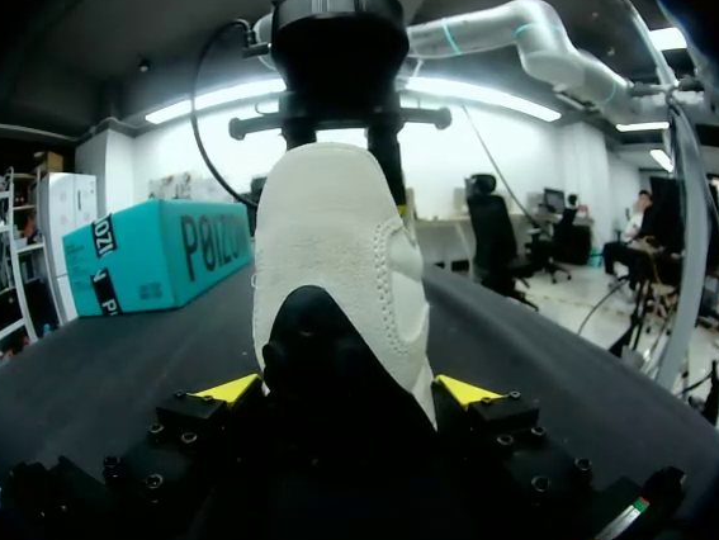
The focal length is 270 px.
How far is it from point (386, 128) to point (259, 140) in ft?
10.741

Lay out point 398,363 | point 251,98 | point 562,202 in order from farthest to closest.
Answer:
point 562,202
point 251,98
point 398,363

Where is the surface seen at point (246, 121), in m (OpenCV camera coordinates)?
(-0.074, -0.101, 0.148)

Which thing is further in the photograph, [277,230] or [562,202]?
[562,202]

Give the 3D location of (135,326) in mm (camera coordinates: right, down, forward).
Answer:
(-290, 70, 251)

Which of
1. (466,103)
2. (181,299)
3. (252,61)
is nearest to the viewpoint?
(181,299)

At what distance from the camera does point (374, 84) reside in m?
0.129

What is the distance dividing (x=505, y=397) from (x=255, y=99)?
370.5cm

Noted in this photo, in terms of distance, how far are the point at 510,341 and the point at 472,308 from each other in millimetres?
73

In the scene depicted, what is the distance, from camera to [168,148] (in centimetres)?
267.2

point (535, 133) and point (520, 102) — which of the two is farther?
point (535, 133)

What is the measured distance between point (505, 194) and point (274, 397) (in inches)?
163.90

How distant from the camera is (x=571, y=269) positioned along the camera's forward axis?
2.895 meters

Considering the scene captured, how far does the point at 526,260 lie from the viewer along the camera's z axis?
184.6 cm

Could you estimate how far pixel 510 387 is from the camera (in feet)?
0.403

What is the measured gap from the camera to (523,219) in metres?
3.045

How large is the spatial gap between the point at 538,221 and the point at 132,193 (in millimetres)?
5822

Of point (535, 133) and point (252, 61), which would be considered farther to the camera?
point (535, 133)

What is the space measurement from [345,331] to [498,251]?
6.533 ft

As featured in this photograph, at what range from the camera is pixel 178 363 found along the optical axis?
0.170 metres

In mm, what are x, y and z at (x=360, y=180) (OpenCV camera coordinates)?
(1, -28, 82)

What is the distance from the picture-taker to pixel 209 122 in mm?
2683

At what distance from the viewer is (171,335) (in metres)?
0.226
